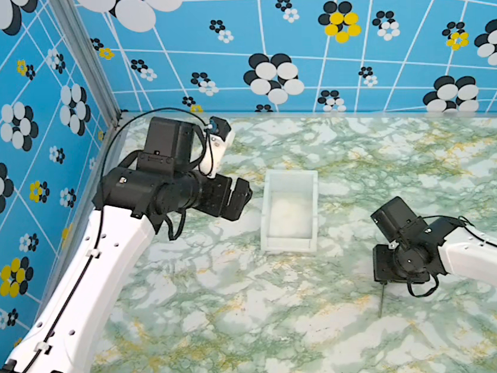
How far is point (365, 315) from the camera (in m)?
0.879
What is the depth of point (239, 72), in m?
1.169
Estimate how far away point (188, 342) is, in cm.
84.6
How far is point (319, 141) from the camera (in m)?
1.170
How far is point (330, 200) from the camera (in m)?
1.051
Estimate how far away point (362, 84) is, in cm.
119.8
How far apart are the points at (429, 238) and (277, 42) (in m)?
0.652
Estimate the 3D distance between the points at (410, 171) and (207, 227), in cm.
51.7
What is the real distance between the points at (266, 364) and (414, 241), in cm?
38.1
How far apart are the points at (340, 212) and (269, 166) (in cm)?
22.1
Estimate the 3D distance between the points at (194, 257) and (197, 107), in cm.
47.0
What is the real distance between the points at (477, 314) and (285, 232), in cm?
42.9
